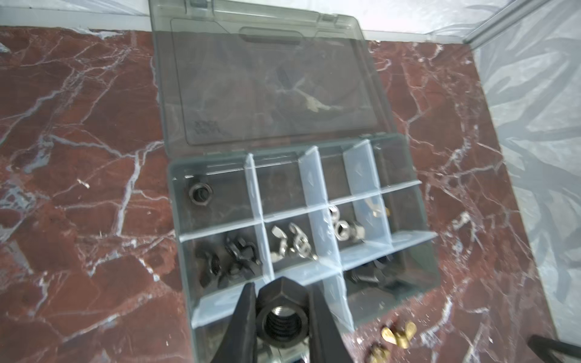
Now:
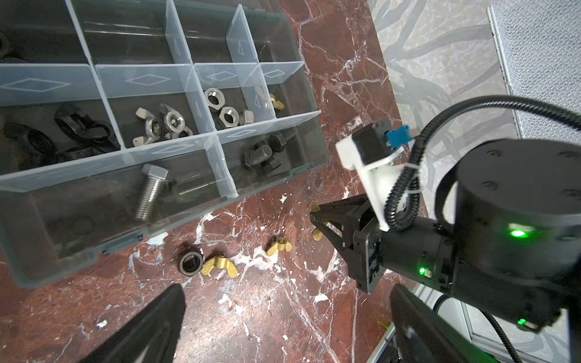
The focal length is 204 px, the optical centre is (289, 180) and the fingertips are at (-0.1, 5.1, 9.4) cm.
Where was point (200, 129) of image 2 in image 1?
[319, 250]
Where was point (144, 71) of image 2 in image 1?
[289, 215]
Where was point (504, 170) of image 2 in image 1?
out of view
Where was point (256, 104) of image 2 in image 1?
[369, 221]
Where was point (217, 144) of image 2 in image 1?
[341, 280]
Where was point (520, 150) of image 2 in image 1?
out of view
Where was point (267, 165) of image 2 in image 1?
[374, 284]
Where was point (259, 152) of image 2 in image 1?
[369, 274]
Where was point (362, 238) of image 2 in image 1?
out of view
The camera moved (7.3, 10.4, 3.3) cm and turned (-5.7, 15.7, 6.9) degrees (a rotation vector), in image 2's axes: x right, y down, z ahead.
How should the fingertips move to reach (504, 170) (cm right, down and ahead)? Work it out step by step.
Match in image 1: out of view, so can't triangulate
Depth by eye ≈ 11.4 cm
Right of the camera = (x − centre x) × depth / focal length = (504 − 289) × 11.4 / 204 = 12.0 cm
Down from the camera = (y − centre y) × depth / focal length = (170 − 180) × 11.4 / 204 = -0.6 cm
From the fingertips = (right, down, depth) − fingertips = (12.0, -0.6, 11.4) − (-0.1, 5.1, 9.4) = (12.1, -5.7, 2.0) cm
Between the fingers? no
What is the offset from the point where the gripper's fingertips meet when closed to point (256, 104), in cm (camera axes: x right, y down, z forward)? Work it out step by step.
Match in image 1: (369, 221)
Lens distortion: small, but non-square pixels can throw off triangulation
Depth by eye ≈ 25.8 cm
Right of the camera ≈ -4.1 cm
Down from the camera ≈ -9.0 cm
From the fingertips = (right, down, depth) − fingertips = (-4.1, -9.0, 25.8) − (-0.1, 5.1, 9.4) = (-4.0, -14.1, 16.4) cm
Between the fingers? no
